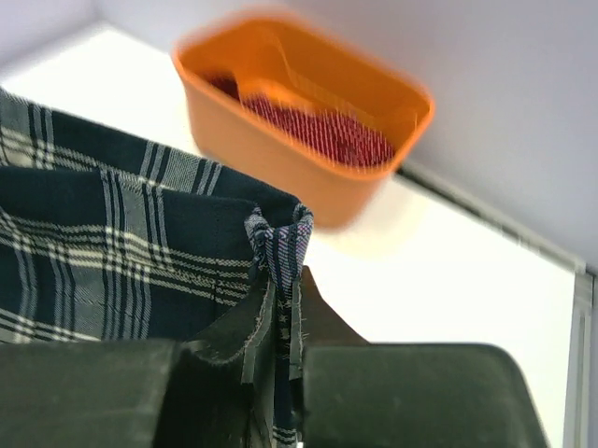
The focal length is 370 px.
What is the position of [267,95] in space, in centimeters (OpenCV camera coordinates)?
(-5.8, -26.4, 74.8)

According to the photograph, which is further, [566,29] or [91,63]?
[91,63]

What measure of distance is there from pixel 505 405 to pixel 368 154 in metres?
0.66

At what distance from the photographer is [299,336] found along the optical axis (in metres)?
0.08

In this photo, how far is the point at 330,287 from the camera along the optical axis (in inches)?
21.79

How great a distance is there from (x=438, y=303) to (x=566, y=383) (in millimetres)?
221

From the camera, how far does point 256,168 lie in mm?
574

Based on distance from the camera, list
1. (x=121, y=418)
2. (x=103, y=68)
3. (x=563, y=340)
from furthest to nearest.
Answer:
(x=103, y=68)
(x=563, y=340)
(x=121, y=418)

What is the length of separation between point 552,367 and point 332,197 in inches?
16.94

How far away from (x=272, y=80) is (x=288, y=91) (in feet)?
0.13

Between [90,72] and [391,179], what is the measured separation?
25.49 inches

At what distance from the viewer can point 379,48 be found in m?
0.61

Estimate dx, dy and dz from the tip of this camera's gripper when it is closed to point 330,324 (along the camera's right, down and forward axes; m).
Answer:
(0.013, 0.004, -0.065)

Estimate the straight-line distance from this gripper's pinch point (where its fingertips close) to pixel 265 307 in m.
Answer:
0.05

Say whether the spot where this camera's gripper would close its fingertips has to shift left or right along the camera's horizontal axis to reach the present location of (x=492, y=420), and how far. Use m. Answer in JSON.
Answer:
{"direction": "right", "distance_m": 0.020}

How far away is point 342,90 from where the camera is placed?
694 mm

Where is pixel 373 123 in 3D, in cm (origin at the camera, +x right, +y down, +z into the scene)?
(14.9, -19.3, 69.9)

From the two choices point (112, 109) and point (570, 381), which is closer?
point (570, 381)

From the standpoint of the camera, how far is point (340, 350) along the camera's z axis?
3.1cm

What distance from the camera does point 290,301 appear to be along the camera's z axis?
0.10 metres

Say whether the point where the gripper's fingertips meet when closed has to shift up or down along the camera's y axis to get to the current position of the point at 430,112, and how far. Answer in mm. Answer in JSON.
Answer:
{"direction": "up", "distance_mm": 198}

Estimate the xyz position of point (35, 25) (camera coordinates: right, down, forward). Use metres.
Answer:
(-0.525, -0.399, 0.732)

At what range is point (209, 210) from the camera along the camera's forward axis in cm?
18.8

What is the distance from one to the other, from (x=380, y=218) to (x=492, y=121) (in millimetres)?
244

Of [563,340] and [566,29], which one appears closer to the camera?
[566,29]

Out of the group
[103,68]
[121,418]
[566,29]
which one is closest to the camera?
[121,418]

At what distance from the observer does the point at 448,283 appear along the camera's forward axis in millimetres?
603
